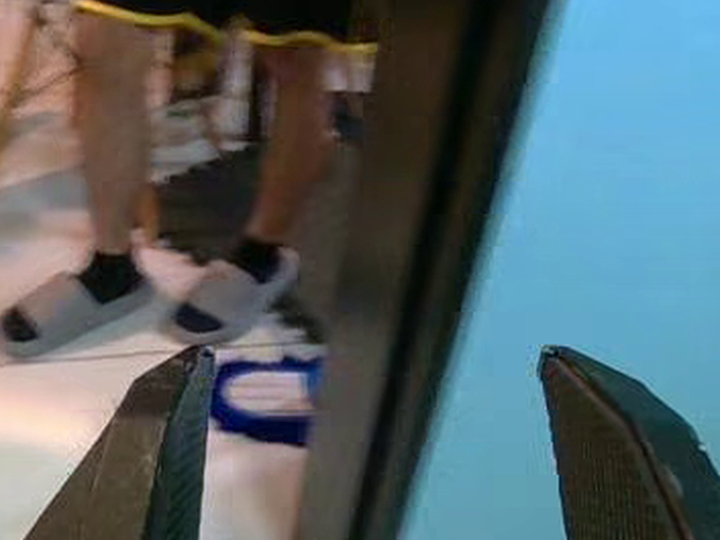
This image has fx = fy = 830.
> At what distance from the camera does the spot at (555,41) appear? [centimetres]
46.0 centimetres
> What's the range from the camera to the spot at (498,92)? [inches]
19.2 inches
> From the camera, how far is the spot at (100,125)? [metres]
1.035 metres
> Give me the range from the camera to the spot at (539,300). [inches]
22.9 inches
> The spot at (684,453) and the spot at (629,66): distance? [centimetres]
43.3 centimetres
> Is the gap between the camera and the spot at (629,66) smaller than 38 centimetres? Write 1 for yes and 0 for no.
0
